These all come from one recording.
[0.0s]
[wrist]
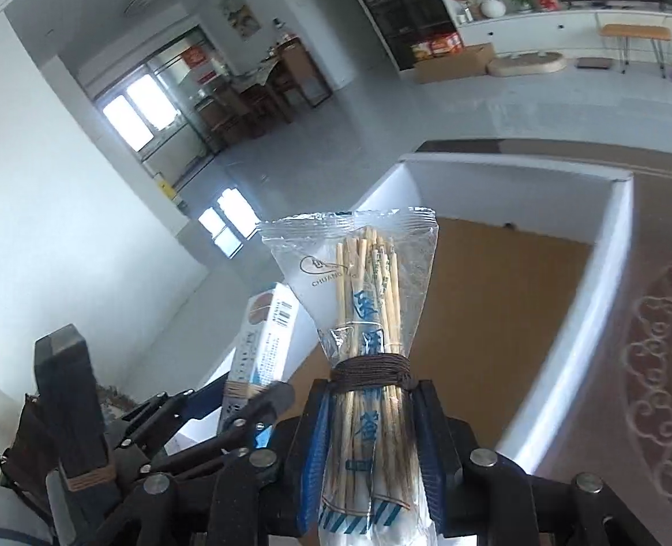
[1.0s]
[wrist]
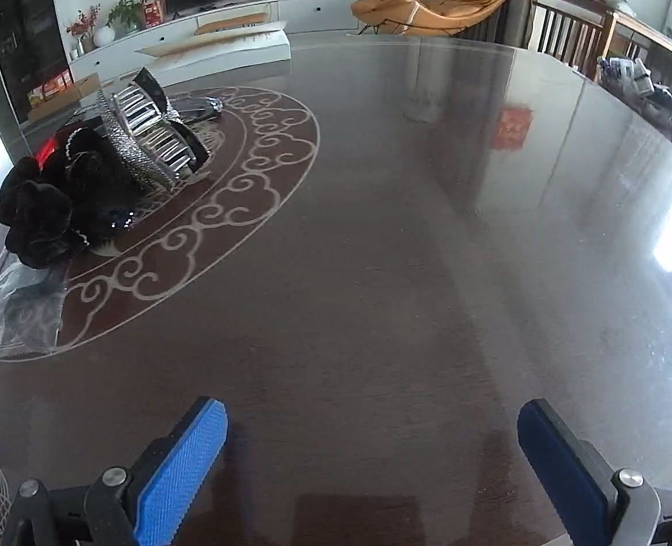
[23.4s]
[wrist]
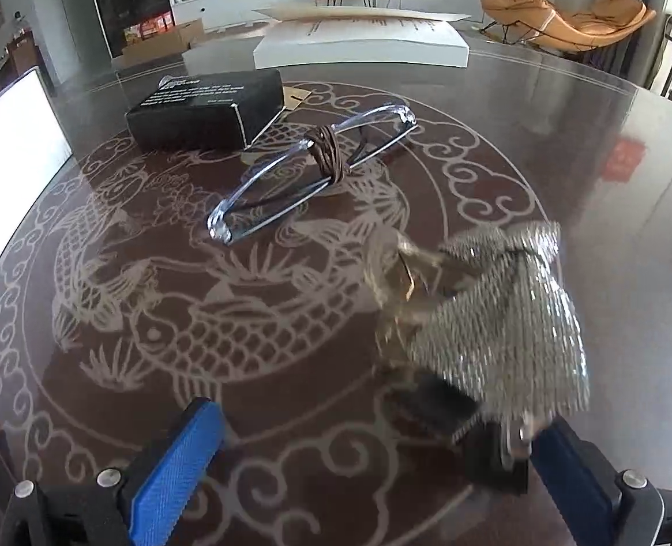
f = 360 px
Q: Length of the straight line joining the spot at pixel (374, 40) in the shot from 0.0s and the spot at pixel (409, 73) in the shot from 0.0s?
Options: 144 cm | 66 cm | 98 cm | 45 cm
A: 144 cm
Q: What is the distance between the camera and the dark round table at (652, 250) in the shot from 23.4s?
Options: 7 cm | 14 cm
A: 14 cm
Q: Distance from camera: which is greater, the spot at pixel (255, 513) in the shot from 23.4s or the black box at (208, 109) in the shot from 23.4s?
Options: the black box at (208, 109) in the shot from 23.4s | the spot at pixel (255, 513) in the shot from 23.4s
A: the black box at (208, 109) in the shot from 23.4s
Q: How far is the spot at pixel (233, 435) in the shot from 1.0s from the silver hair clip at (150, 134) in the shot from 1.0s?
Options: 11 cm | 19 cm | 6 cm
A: 19 cm
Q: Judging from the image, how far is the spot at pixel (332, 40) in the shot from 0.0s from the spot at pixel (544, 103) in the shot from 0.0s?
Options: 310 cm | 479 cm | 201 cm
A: 310 cm
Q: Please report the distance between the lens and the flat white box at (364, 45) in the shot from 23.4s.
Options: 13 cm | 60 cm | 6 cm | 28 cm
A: 28 cm
